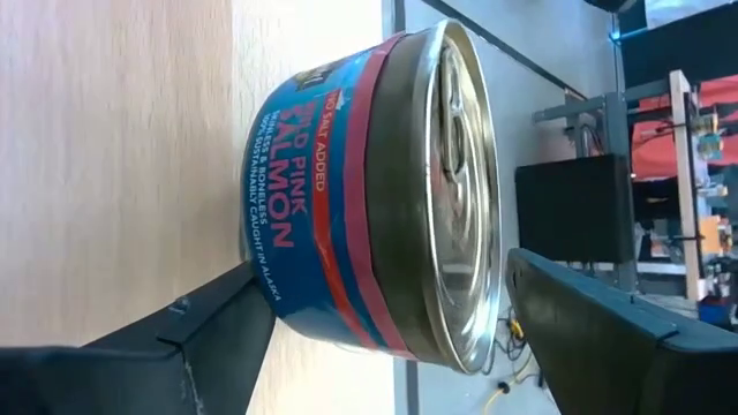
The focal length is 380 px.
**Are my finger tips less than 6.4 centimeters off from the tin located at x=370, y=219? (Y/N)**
Y

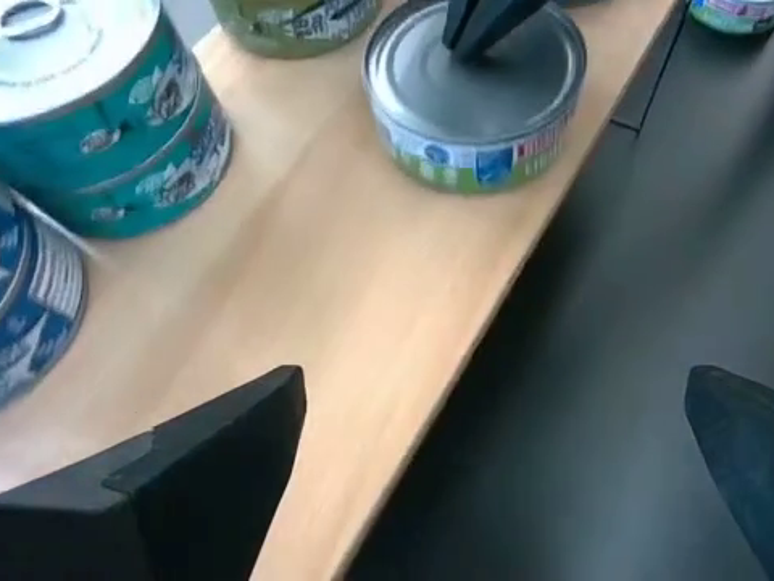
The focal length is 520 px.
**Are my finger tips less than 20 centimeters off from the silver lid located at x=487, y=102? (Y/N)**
Y

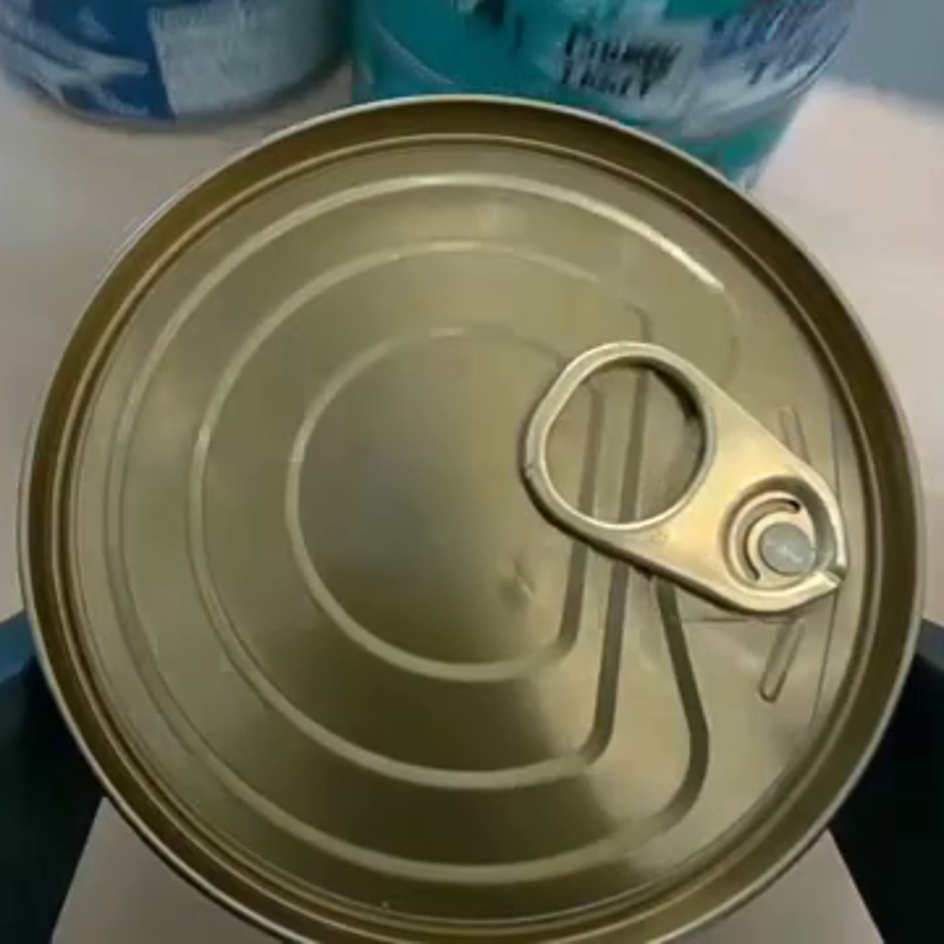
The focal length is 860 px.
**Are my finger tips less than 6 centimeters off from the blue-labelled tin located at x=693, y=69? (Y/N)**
N

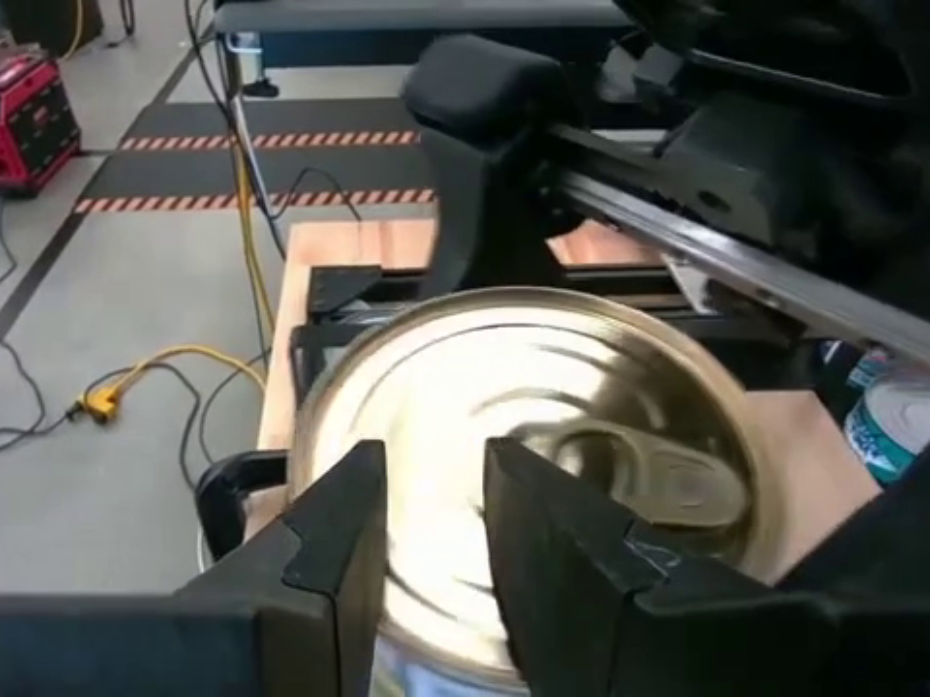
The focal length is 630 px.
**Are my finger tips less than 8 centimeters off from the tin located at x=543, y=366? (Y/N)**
Y

